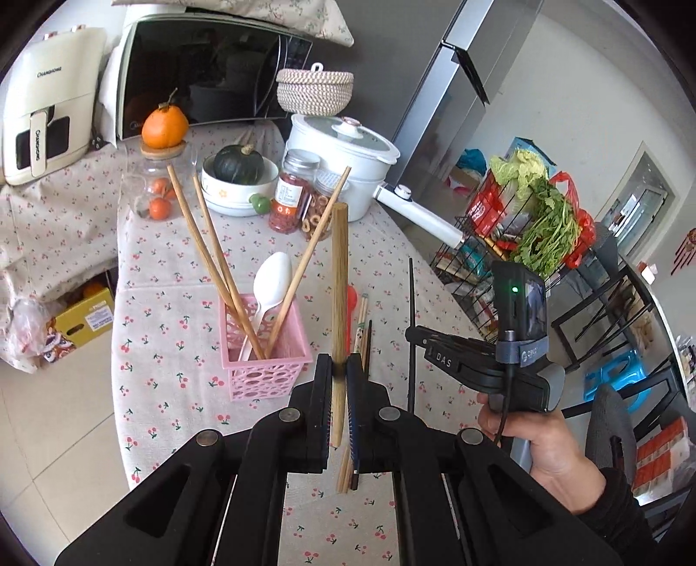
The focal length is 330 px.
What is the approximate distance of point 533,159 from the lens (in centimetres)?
39.4

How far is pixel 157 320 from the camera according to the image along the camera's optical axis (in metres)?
0.28

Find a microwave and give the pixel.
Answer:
(204, 70)

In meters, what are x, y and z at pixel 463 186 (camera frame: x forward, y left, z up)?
(2.396, -1.286, 1.117)

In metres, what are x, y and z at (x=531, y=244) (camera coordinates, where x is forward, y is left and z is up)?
(0.410, -0.367, 0.094)

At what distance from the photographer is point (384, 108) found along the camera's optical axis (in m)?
0.62

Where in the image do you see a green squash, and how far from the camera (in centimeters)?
(239, 174), 41.7 centimeters

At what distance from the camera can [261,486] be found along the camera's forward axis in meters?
0.04

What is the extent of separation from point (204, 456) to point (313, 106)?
1.917ft

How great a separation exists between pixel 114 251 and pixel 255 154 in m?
0.40

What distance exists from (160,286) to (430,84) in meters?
0.76

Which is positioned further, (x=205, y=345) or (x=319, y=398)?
(x=205, y=345)

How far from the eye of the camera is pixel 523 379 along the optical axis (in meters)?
0.16

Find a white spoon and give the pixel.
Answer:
(272,283)

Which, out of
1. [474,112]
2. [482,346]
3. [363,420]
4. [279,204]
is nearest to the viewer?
[363,420]

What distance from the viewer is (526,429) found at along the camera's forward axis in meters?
0.15

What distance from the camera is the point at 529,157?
0.40 m

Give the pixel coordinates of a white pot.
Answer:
[343, 161]

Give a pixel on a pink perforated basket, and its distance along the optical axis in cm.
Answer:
[261,348], 25.7 cm

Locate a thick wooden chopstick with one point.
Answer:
[339, 283]

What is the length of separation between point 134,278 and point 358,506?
41.4 centimetres

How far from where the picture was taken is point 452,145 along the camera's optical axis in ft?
3.17

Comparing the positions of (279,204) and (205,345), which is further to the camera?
(279,204)
